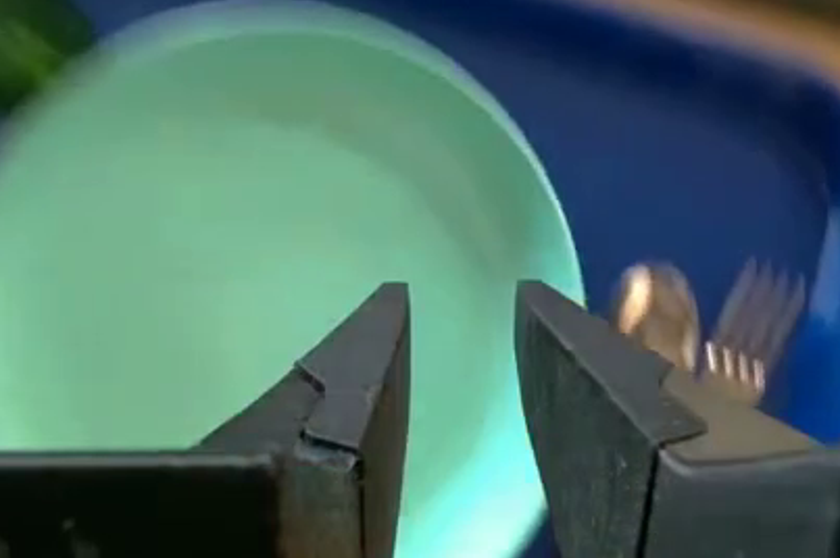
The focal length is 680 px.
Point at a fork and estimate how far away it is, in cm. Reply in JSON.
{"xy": [763, 302], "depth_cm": 28.7}
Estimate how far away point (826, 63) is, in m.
0.308
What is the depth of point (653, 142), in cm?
30.5
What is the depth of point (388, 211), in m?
0.295
